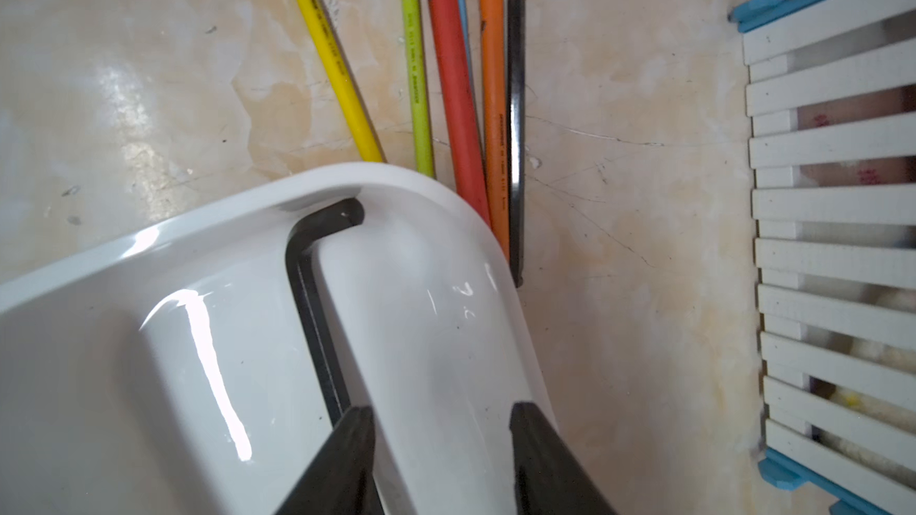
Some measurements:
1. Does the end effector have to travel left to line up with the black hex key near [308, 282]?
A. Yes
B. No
A. Yes
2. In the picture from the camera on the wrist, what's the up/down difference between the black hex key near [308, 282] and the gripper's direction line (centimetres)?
up 0.5cm
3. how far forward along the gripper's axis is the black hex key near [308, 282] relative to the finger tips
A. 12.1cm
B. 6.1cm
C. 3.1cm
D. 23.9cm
B. 6.1cm
